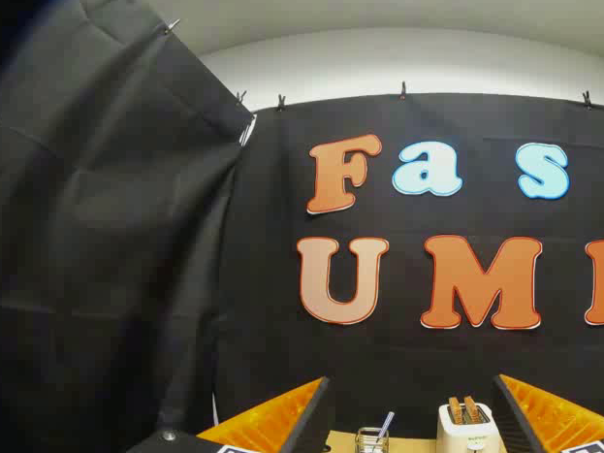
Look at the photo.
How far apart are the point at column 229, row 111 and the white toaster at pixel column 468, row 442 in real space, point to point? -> 148.9 centimeters
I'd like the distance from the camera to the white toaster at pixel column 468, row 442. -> 38.1 centimeters
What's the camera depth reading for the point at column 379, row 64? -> 184.5 centimeters
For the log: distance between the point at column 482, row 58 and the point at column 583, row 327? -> 203.3 centimeters
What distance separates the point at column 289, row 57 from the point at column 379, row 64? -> 73.9 centimeters
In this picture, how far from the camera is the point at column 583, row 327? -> 55.8 centimeters
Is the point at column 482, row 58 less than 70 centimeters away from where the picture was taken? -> no
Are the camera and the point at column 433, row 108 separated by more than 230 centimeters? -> no
